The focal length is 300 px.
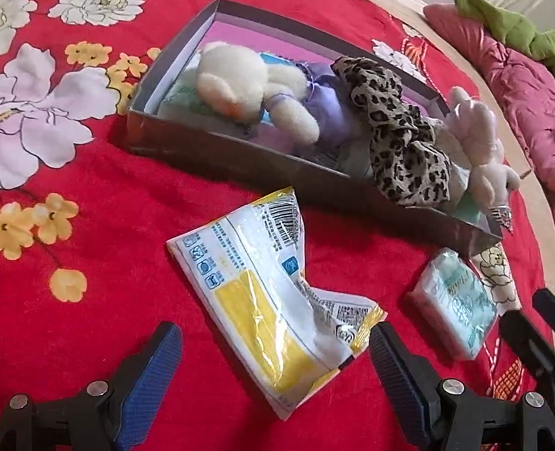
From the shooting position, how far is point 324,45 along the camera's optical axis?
0.30 metres

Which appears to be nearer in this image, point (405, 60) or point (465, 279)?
point (465, 279)

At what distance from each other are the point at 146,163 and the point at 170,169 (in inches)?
0.56

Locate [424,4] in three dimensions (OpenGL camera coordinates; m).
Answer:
(0.770, 1.189, -1.148)

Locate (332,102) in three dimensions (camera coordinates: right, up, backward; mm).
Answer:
(30, 68, -156)

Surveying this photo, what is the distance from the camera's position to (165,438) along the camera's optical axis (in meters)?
0.10

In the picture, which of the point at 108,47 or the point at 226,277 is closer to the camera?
the point at 226,277

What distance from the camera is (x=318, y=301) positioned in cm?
14.3

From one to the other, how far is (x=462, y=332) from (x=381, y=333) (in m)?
0.12

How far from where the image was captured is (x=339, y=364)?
0.13 meters

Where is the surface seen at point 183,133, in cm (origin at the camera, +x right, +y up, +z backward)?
(-4.9, 4.9, -14.8)

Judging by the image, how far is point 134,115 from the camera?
0.457ft

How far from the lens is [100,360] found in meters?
0.11

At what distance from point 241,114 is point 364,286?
12.4 cm

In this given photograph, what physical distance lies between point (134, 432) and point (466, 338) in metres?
0.21

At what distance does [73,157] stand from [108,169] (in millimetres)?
23

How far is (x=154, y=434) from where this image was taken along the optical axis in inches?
4.02

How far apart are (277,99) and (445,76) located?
0.51 m

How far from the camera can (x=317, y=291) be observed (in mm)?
159

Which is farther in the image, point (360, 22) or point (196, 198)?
point (360, 22)

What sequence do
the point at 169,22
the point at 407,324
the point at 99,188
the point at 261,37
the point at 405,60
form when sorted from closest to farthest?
the point at 99,188 < the point at 407,324 < the point at 169,22 < the point at 261,37 < the point at 405,60

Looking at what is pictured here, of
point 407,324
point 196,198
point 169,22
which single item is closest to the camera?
point 196,198

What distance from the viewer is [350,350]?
13.5 cm
